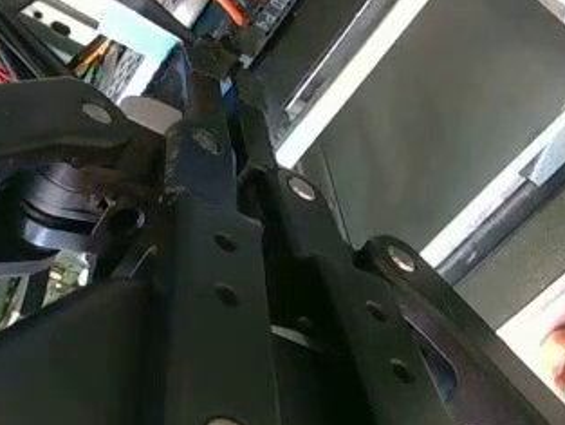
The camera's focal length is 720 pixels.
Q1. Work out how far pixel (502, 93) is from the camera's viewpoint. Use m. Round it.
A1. Roughly 0.21 meters from the viewpoint.

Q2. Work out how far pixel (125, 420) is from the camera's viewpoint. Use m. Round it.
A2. Roughly 0.07 meters from the viewpoint.

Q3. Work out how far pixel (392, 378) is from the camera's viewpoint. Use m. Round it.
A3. Roughly 0.09 meters from the viewpoint.

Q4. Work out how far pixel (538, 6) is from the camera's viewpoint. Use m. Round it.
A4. Roughly 0.21 meters from the viewpoint.

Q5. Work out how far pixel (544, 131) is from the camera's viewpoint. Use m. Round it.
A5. Roughly 0.16 meters from the viewpoint.

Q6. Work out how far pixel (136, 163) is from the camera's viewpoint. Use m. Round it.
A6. Roughly 0.11 meters from the viewpoint.

